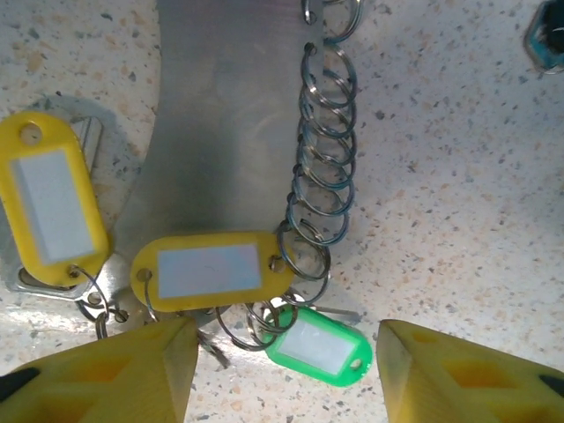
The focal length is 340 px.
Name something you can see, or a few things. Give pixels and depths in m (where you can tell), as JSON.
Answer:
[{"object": "keyring", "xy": [305, 166]}, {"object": "yellow-tagged key", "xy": [212, 272], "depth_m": 0.102}, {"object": "green-tagged key", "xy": [319, 346], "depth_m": 0.129}]

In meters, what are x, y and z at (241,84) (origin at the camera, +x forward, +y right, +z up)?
(0.108, -0.013, 0.040)

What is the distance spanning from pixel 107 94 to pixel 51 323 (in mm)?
70

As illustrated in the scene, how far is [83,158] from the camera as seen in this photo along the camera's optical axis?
96 millimetres

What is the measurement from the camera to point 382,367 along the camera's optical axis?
0.289ft

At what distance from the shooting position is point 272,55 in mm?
110

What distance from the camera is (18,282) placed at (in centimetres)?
9.7

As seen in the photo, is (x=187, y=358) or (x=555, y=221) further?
(x=555, y=221)

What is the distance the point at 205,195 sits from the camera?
0.11 metres

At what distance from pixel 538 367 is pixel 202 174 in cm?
9.6

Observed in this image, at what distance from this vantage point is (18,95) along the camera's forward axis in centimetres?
9.2

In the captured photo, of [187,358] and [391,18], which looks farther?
[391,18]

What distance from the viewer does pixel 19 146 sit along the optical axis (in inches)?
3.48

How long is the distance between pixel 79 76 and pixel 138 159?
27 mm

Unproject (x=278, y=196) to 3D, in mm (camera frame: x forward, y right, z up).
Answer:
(118, -1, 5)

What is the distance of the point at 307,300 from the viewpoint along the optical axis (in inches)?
4.86

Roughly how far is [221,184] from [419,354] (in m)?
0.07

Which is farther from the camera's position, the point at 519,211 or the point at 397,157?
the point at 519,211
